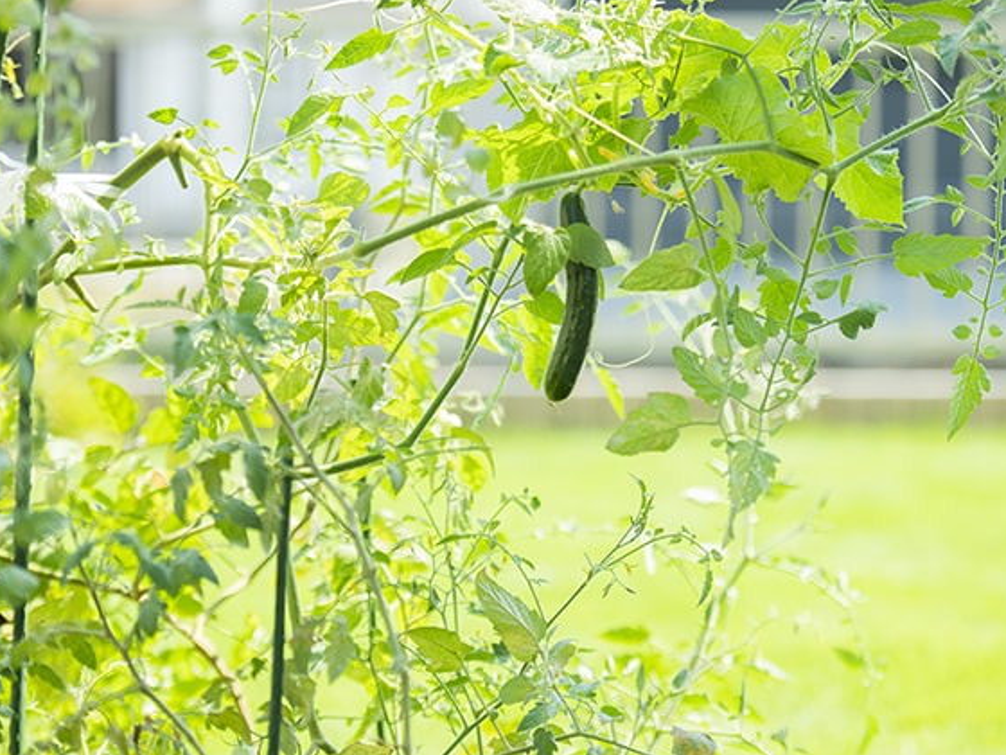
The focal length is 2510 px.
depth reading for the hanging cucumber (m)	2.35
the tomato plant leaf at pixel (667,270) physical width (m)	0.04
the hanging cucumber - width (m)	0.03
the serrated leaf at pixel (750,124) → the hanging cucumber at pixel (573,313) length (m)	0.24
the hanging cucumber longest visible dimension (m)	0.19
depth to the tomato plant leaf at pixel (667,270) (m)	2.36
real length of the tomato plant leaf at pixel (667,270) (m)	0.08
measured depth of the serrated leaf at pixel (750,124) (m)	2.28
